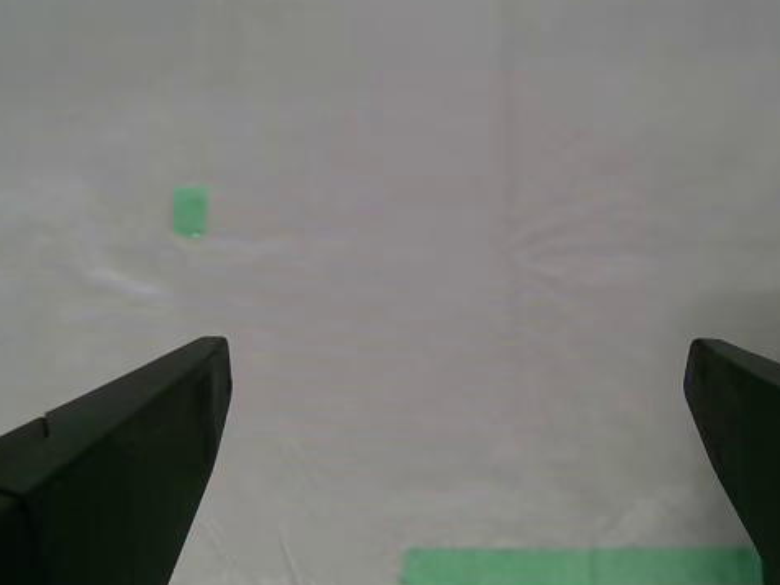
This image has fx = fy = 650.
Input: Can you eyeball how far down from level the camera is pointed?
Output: approximately 85 deg
